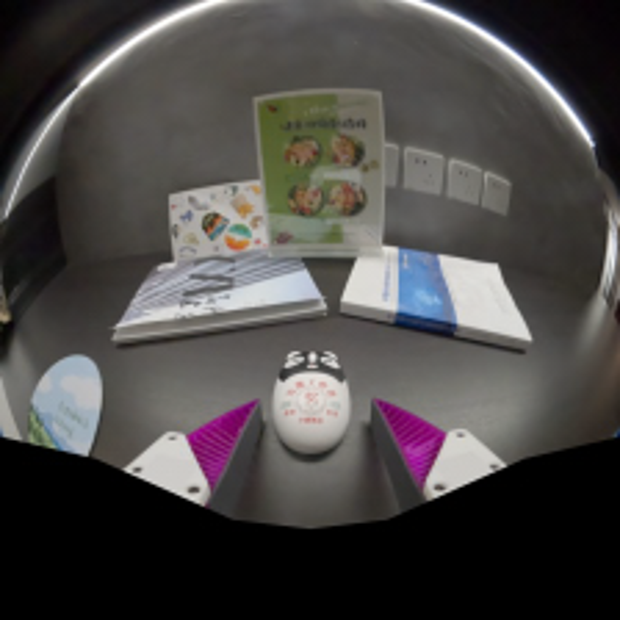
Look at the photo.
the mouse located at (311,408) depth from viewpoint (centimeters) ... 17
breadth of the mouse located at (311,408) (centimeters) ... 6
